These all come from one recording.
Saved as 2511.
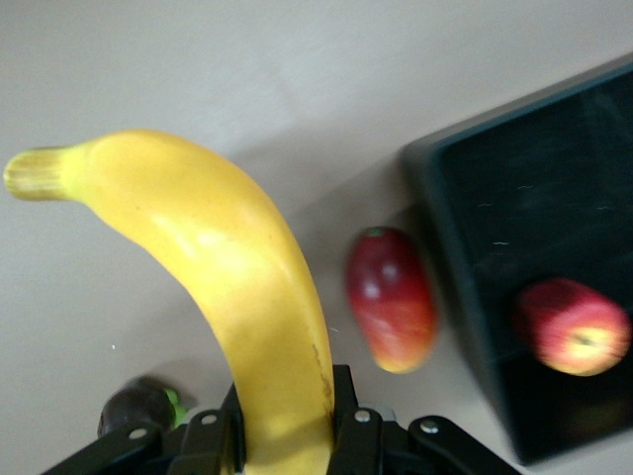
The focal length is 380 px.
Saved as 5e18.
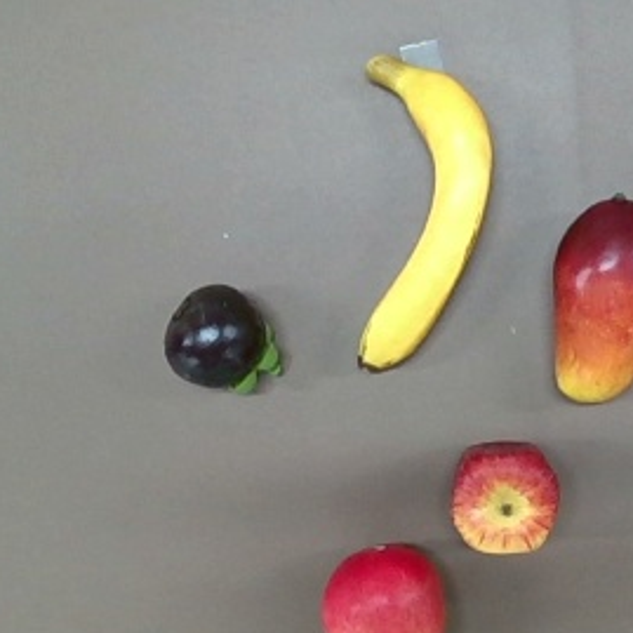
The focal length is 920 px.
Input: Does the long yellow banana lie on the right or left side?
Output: right
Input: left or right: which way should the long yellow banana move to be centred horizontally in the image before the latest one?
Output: right
